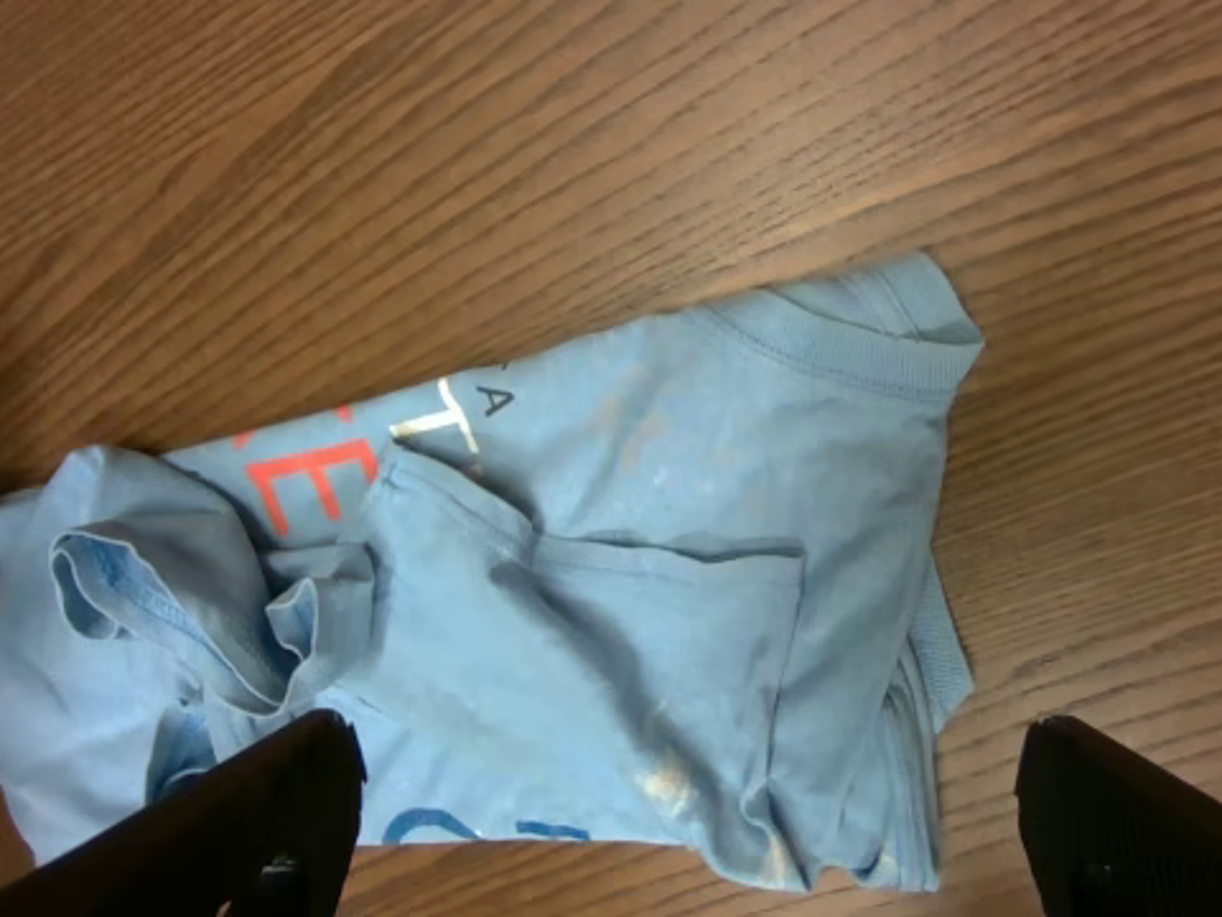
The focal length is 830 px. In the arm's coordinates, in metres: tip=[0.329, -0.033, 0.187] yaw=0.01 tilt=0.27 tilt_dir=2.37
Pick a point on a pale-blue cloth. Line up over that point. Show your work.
Pale-blue cloth: at (568, 559)
Going straight down, the gripper lands at: (800, 436)
Error right in the image: about -0.081 m
Error up in the image: about -0.050 m
Image right, in the arm's axes = (cos(yaw), sin(yaw)) = (cos(0.01), sin(0.01)) = (1.000, 0.010)
Image up, in the arm's axes = (-sin(yaw), cos(yaw)) = (-0.010, 1.000)
Move = error right * image right + error up * image up = -0.081 * (1.000, 0.010) + (-0.050) * (-0.010, 1.000) = (-0.081, -0.051) m
Goal = tip + move = (0.329, -0.033) + (-0.081, -0.051) = (0.248, -0.084) m
Length of the move = sqrt((-0.081)^2 + (-0.051)^2) = 0.096 m
Lined up before the move (within 0.02 m)? 0.096 >= 0.02, so no
